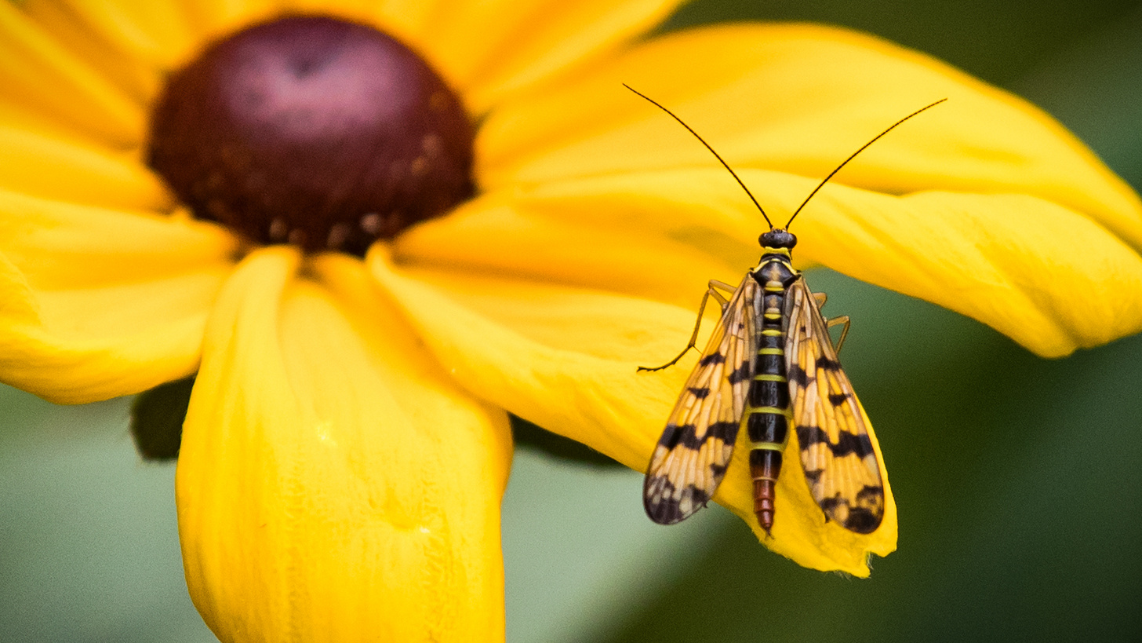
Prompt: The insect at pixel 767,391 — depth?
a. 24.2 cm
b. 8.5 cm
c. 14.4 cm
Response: b

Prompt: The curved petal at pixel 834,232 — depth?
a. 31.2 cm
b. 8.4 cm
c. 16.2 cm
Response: b

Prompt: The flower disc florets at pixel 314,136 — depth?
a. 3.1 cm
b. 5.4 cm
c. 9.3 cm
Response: c

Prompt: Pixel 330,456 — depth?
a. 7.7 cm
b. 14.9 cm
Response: a

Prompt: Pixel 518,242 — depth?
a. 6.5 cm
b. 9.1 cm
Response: b

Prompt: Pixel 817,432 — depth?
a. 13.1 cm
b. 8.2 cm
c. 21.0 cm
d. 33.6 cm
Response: b

